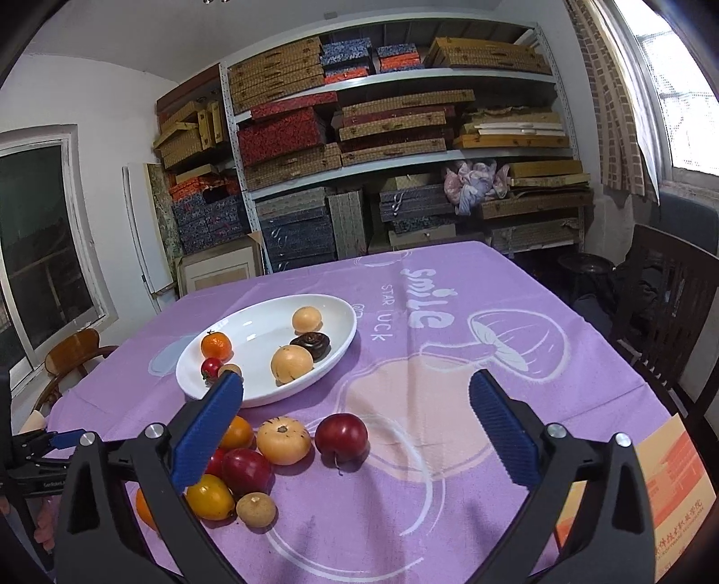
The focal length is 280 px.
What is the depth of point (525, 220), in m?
1.18
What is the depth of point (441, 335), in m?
0.33
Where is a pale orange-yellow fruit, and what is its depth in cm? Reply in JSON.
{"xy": [305, 319], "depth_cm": 38.3}
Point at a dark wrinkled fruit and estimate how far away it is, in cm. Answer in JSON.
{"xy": [315, 343], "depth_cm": 31.9}
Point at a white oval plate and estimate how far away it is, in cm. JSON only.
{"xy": [258, 329], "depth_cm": 43.2}
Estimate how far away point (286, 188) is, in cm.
134.0
